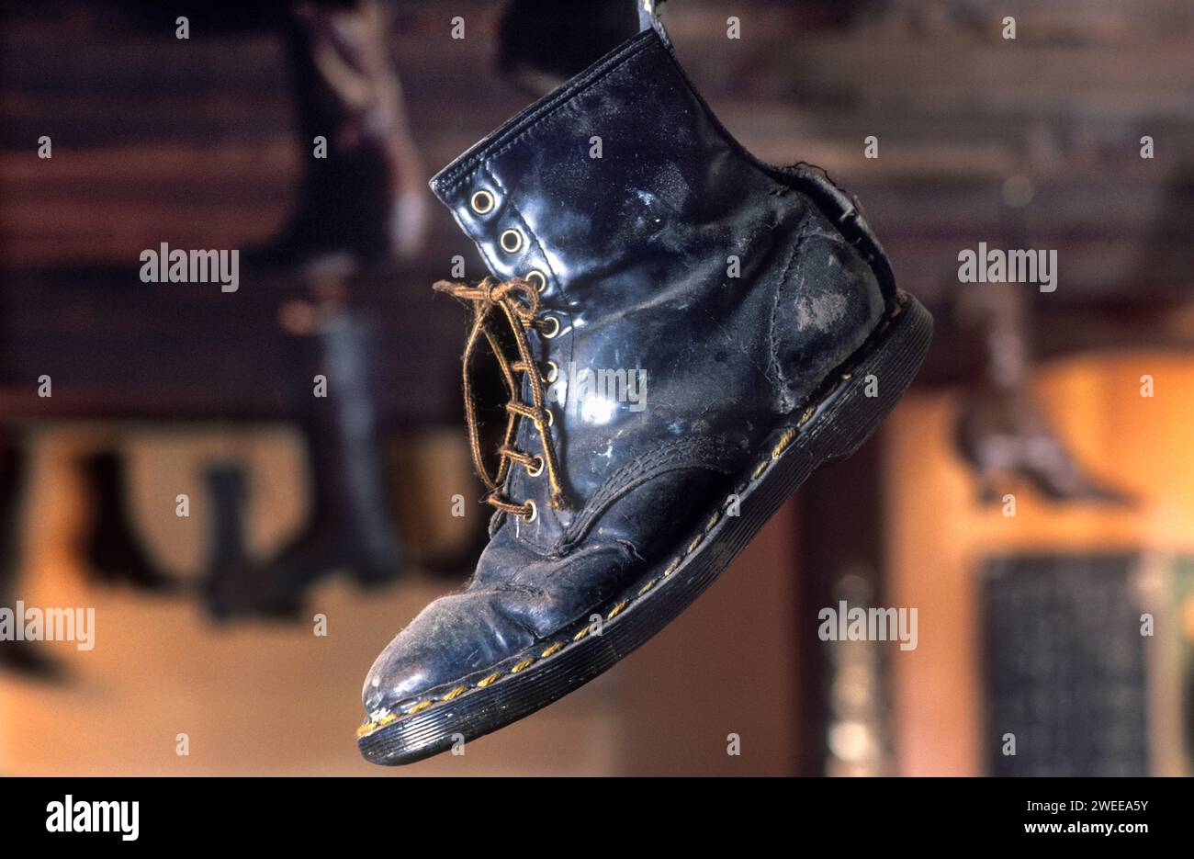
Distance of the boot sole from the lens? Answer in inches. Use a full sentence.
Judging by eye, the boot sole is 31.5 in from the camera.
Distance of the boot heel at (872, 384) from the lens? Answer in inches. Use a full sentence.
Judging by eye, the boot heel at (872, 384) is 32.6 in from the camera.
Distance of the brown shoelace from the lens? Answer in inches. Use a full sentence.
Judging by eye, the brown shoelace is 31.9 in from the camera.
